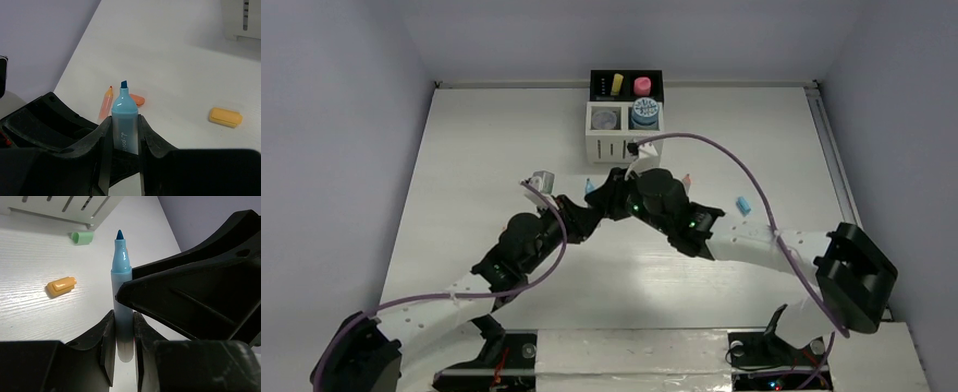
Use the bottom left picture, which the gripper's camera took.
The green stub at 83,237 is how far from the camera? Reply in plain English. -> It's roughly 32.0 cm from the lens.
Pixel 42,280 is how far from the camera? Reply in plain English. -> It's roughly 25.5 cm from the lens.
Pixel 162,282 is how far from the camera? Reply in plain English. -> It's roughly 10.0 cm from the lens.
